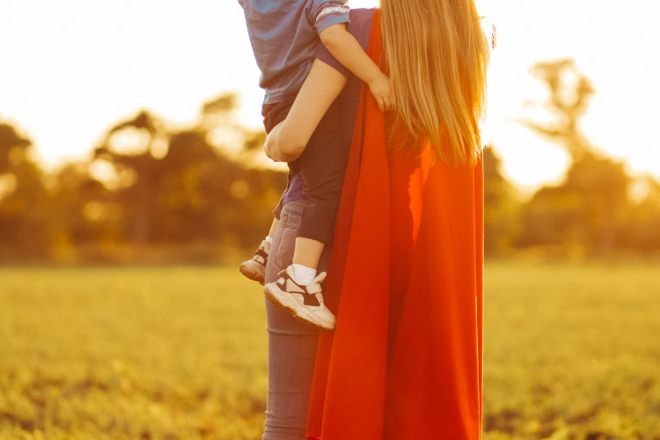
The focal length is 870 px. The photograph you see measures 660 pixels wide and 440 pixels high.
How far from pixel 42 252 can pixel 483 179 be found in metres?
37.4

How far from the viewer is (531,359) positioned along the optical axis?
9.17 meters

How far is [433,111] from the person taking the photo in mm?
2532

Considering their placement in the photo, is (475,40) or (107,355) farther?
(107,355)

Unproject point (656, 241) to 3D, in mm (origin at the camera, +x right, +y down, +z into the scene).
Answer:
(18121, 1187, 48615)

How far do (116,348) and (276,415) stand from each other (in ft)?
25.4

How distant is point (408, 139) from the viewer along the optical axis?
2.59 meters

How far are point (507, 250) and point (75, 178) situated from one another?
2409cm

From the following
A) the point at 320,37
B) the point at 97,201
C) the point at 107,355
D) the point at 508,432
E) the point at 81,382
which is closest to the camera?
the point at 320,37

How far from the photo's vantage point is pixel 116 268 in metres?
31.4

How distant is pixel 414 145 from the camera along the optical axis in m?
2.60

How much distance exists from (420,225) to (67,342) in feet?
27.2

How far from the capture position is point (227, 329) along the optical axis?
39.2 ft

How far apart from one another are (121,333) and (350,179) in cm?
927

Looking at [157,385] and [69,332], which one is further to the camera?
[69,332]

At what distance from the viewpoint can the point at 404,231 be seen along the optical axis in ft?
8.68

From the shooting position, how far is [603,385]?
7.48 metres

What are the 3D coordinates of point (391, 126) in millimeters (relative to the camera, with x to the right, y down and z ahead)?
(182, -279, 2585)

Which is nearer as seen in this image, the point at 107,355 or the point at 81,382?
the point at 81,382

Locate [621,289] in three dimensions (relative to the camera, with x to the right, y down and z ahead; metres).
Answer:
(6.08, 1.44, 18.30)

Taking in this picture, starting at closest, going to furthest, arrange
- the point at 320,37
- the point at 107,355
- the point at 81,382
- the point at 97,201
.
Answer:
the point at 320,37 → the point at 81,382 → the point at 107,355 → the point at 97,201

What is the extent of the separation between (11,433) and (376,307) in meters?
3.73

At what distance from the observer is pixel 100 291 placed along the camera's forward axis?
18348 mm
